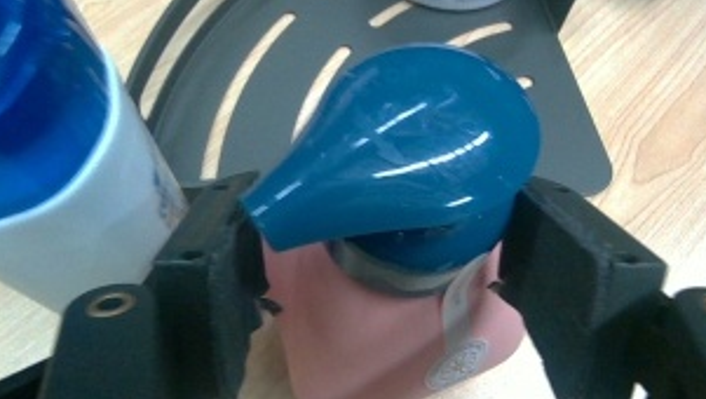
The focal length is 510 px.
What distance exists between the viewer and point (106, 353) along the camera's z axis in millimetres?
59

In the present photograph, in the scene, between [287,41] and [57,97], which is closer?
[57,97]

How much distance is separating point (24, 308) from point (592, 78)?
0.296 meters

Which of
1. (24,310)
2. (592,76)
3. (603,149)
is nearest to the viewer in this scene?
(24,310)

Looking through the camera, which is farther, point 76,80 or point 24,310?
point 24,310

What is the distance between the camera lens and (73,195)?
7.3 centimetres

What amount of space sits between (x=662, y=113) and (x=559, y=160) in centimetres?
6.9

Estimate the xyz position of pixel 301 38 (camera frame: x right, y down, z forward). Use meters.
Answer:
(-0.029, -0.089, 0.281)

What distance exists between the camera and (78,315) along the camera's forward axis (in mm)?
65

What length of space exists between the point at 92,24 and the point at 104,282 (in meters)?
0.248

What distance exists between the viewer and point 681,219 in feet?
0.784

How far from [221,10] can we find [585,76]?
20.2 centimetres

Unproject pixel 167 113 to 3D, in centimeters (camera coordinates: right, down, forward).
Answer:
(-9.3, -4.3, 25.3)

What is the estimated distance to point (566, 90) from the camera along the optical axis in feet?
0.888

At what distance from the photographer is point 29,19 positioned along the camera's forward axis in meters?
0.064

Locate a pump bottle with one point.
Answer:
(392, 315)

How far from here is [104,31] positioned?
28.0 cm

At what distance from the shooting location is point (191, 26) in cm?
28.0
